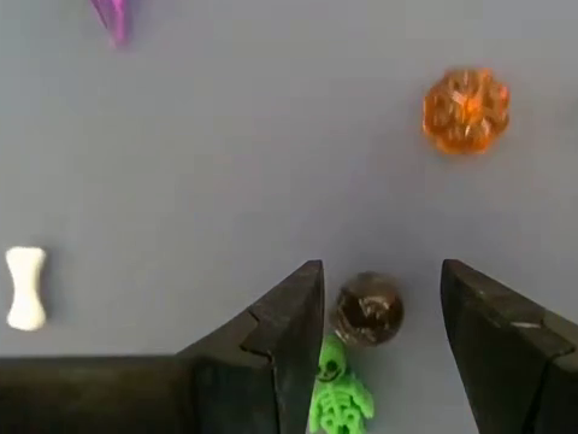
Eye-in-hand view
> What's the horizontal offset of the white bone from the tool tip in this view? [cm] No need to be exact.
Left 11 centimeters.
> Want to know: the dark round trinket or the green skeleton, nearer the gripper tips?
The dark round trinket.
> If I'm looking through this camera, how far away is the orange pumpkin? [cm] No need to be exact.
11 centimeters.
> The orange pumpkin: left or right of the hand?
Right.
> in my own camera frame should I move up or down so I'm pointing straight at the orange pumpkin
Up.
